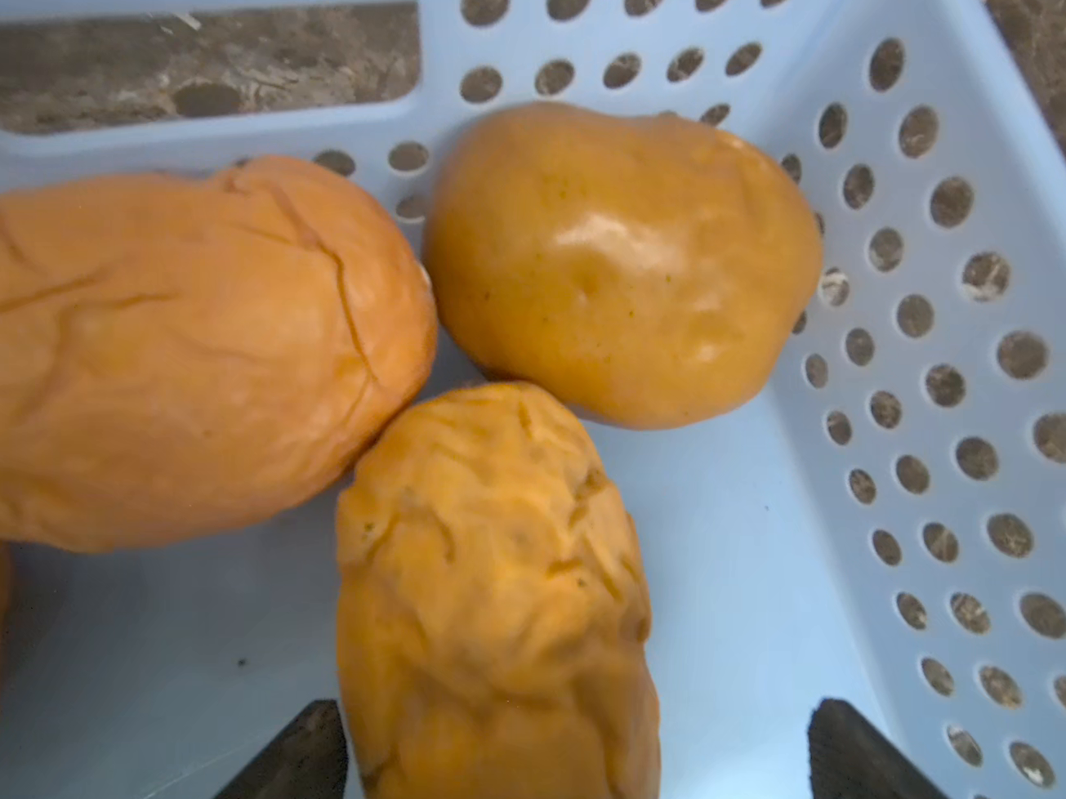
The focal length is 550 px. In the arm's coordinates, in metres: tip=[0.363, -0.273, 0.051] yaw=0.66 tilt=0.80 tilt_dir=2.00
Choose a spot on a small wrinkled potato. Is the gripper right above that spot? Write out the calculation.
Small wrinkled potato: pixel (495, 612)
Spot straight below the gripper: (578, 731)
Offset right in the picture ≈ -0.017 m
Offset up in the picture ≈ 0.019 m
Picture right, in the arm's axes = (cos(yaw), sin(yaw)) = (cos(0.66), sin(0.66)) = (0.790, 0.613)
Picture up, in the arm's axes = (-sin(yaw), cos(yaw)) = (-0.613, 0.790)
Move = offset right × picture right + offset up × picture up = -0.017 × (0.790, 0.613) + 0.019 × (-0.613, 0.790) = (-0.025, 0.005) m
Goal = tip + move = (0.363, -0.273) + (-0.025, 0.005) = (0.338, -0.268) m
Distance to move = √((-0.025)² + 0.005²) = 0.025 m
Lined up (within 0.02 m)? 0.025 ≥ 0.02, so no
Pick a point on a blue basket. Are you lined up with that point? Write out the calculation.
Blue basket: pixel (989, 440)
Spot straight below the gripper: (578, 731)
Offset right in the picture ≈ 0.072 m
Offset up in the picture ≈ 0.048 m
Picture right, in the arm's axes = (cos(yaw), sin(yaw)) = (cos(0.66), sin(0.66)) = (0.790, 0.613)
Picture up, in the arm's axes = (-sin(yaw), cos(yaw)) = (-0.613, 0.790)
Move = offset right × picture right + offset up × picture up = 0.072 × (0.790, 0.613) + 0.048 × (-0.613, 0.790) = (0.027, 0.082) m
Goal = tip + move = (0.363, -0.273) + (0.027, 0.082) = (0.390, -0.191) m
Distance to move = √(0.027² + 0.082²) = 0.086 m
Lined up (within 0.02 m)? 0.086 ≥ 0.02, so no
